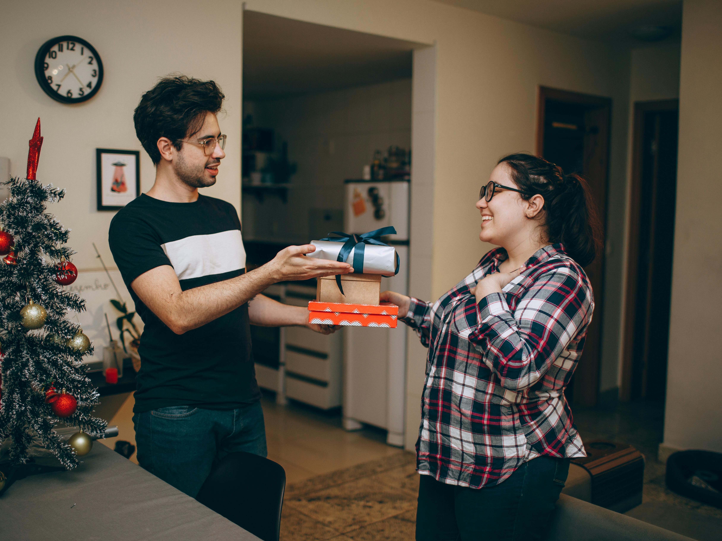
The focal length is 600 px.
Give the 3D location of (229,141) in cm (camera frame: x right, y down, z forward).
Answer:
(-61, -60, 277)

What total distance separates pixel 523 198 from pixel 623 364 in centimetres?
378

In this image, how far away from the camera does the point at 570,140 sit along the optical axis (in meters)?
4.49

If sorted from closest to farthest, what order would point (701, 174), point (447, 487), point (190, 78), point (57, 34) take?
point (447, 487) → point (190, 78) → point (57, 34) → point (701, 174)

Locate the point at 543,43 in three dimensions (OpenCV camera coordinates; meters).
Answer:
(1.21, -1.51, 4.01)

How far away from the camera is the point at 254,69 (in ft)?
14.1

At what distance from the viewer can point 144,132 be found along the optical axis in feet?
5.21

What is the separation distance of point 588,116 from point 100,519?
4351 millimetres

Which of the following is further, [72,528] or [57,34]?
[57,34]

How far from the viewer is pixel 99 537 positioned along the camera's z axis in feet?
3.64

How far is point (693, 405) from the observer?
3.48 metres

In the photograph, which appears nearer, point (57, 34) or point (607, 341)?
point (57, 34)

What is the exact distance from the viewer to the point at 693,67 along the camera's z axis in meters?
3.41

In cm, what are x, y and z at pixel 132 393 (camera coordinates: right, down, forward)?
(-88, 47, 230)

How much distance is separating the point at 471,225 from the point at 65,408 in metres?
2.79

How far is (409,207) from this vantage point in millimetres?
3664

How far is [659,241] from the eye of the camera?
4.74 m

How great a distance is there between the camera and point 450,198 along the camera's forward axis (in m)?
3.59

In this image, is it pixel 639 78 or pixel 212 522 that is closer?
pixel 212 522

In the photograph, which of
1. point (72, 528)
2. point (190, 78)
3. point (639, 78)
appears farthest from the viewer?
point (639, 78)

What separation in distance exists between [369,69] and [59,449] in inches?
137

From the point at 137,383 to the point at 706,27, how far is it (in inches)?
136

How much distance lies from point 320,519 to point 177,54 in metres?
2.19
